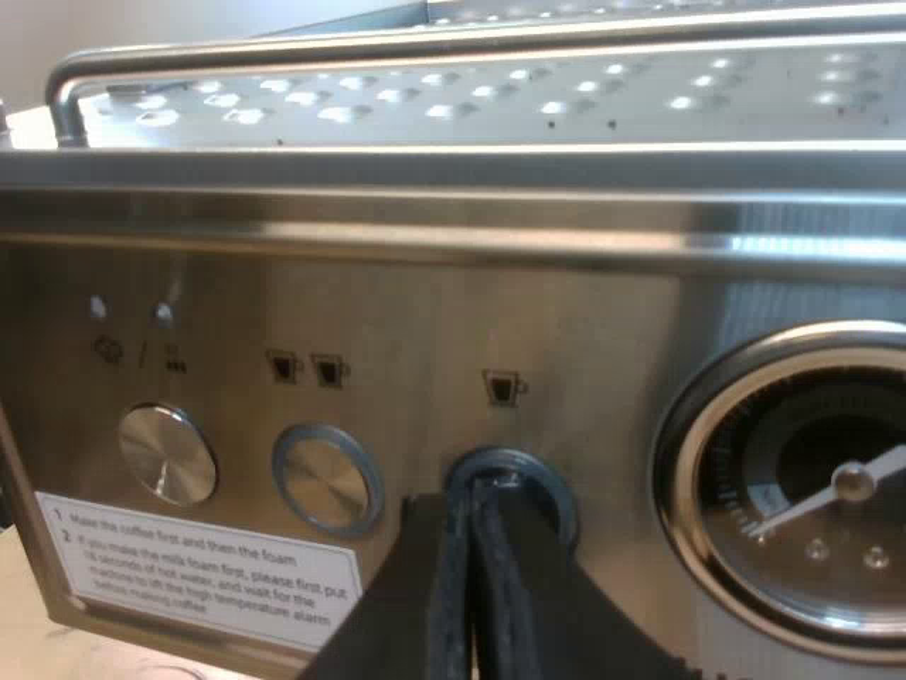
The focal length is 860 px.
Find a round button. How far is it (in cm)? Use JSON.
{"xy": [164, 449], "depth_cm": 14.4}
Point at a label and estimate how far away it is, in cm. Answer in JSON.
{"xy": [281, 591], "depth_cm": 14.9}
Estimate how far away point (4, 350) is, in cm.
14.8
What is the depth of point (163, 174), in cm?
12.2
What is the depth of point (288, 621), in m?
0.152
